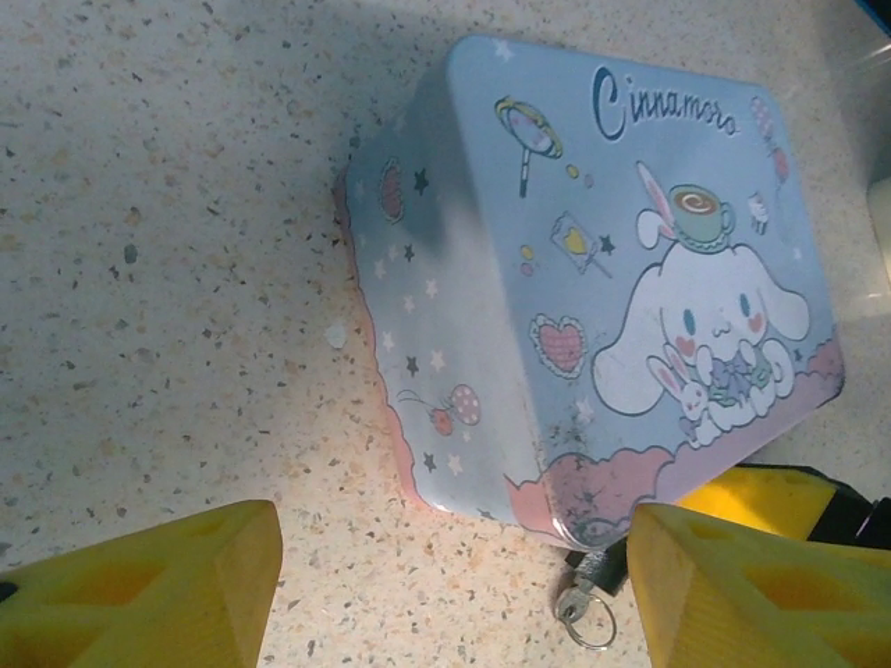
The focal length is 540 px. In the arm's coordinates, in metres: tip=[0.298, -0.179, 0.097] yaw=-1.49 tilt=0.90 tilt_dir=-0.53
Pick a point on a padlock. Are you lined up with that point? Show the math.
Padlock: at (596, 569)
Spot straight below the gripper: (287, 499)
Offset right in the image ≈ 0.121 m
Offset up in the image ≈ -0.031 m
Image right, in the arm's axes = (cos(yaw), sin(yaw)) = (cos(-1.49), sin(-1.49)) = (0.081, -0.997)
Image up, in the arm's axes = (-sin(yaw), cos(yaw)) = (0.997, 0.081)
Move = offset right · image right + offset up · image up = 0.121 · (0.081, -0.997) + (-0.031) · (0.997, 0.081) = (-0.021, -0.123) m
Goal = tip + move = (0.298, -0.179) + (-0.021, -0.123) = (0.277, -0.302) m
Length of the move = √((-0.021)² + (-0.123)²) = 0.125 m
Lined up (within 0.02 m)? 0.125 ≥ 0.02, so no
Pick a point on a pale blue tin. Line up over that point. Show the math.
Pale blue tin: at (599, 265)
Spot straight below the gripper: (287, 499)
Offset right in the image ≈ 0.054 m
Offset up in the image ≈ 0.063 m
Image right, in the arm's axes = (cos(yaw), sin(yaw)) = (cos(-1.49), sin(-1.49)) = (0.081, -0.997)
Image up, in the arm's axes = (-sin(yaw), cos(yaw)) = (0.997, 0.081)
Move = offset right · image right + offset up · image up = 0.054 · (0.081, -0.997) + 0.063 · (0.997, 0.081) = (0.067, -0.049) m
Goal = tip + move = (0.298, -0.179) + (0.067, -0.049) = (0.365, -0.228) m
Length of the move = √(0.067² + (-0.049)²) = 0.083 m
Lined up before the move (within 0.02 m)? 0.083 ≥ 0.02, so no
